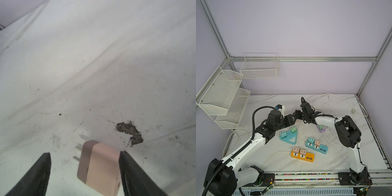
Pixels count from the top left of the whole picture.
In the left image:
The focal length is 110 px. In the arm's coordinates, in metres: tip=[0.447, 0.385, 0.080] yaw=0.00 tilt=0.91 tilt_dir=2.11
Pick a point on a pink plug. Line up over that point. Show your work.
Pink plug: pixel (100, 166)
Going straight down, the gripper lands at: (99, 151)
Offset right in the picture ~ 0.001 m
Offset up in the picture ~ -0.015 m
Picture right, in the arm's axes = (cos(yaw), sin(yaw)) = (cos(0.00), sin(0.00)) = (1.000, 0.000)
Picture up, in the arm's axes = (-sin(yaw), cos(yaw)) = (0.000, 1.000)
Move = offset right * picture right + offset up * picture up = 0.001 * (1.000, 0.000) + (-0.015) * (0.000, 1.000) = (0.001, -0.015) m
Goal = tip + move = (0.447, 0.385) + (0.001, -0.015) = (0.448, 0.370) m
Distance to move = sqrt(0.001**2 + (-0.015)**2) = 0.015 m
Lined up before the move (within 0.02 m)? 0.015 < 0.02, so yes
